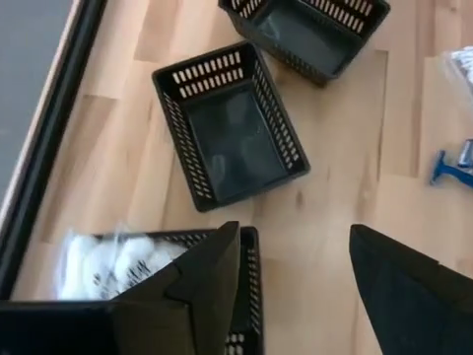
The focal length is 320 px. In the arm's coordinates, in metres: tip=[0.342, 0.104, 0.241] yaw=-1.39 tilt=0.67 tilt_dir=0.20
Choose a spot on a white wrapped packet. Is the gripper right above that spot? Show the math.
White wrapped packet: at (107, 266)
Going straight down, the gripper lands at: (282, 270)
Gap right in the image ≈ -0.143 m
Gap up in the image ≈ -0.001 m
Image right, in the arm's axes = (cos(yaw), sin(yaw)) = (cos(-1.39), sin(-1.39)) = (0.180, -0.984)
Image up, in the arm's axes = (-sin(yaw), cos(yaw)) = (0.984, 0.180)
Move = gap right * image right + gap up * image up = -0.143 * (0.180, -0.984) + (-0.001) * (0.984, 0.180) = (-0.027, 0.141) m
Target = tip + move = (0.342, 0.104) + (-0.027, 0.141) = (0.315, 0.245) m
Length of the move = sqrt((-0.027)^2 + 0.141^2) = 0.144 m
Lined up (within 0.02 m)? 0.144 >= 0.02, so no
